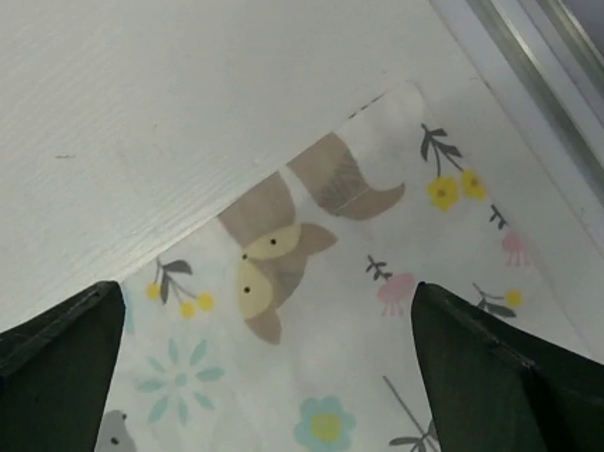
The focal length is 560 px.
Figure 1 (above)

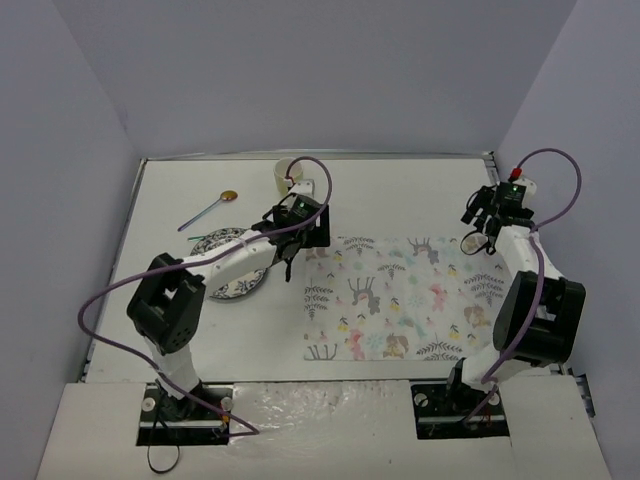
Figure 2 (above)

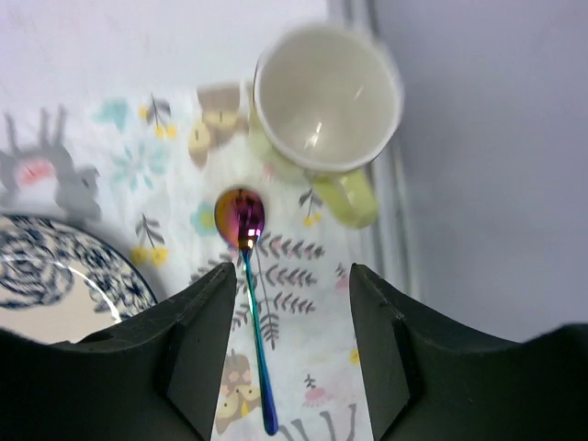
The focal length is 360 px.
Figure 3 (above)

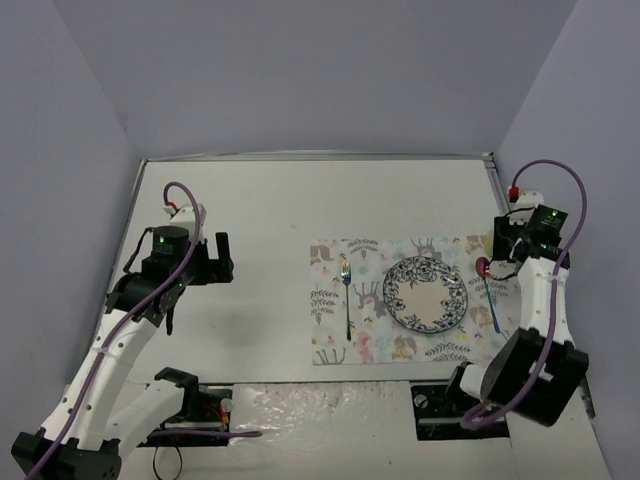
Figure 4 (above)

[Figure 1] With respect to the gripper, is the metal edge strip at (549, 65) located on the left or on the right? Confirmed: right.
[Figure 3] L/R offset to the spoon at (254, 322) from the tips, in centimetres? Around 3.0cm left.
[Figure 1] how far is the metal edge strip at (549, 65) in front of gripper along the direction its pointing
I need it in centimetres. Something like 12.4cm.
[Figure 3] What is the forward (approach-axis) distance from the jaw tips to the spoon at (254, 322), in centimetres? The spoon at (254, 322) is 4.8cm ahead.
